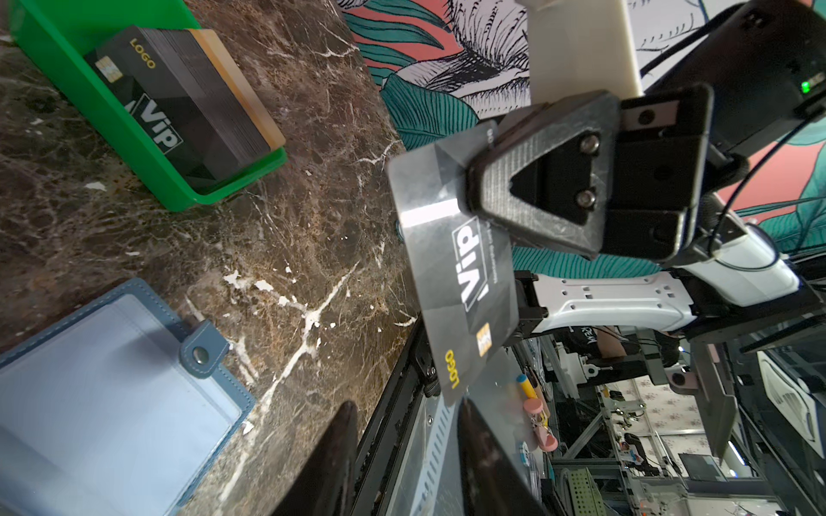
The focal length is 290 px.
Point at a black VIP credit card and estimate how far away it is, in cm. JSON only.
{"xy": [457, 246], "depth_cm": 9.8}
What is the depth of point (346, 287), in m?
0.316
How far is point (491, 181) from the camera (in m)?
0.097
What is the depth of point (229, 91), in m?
0.206
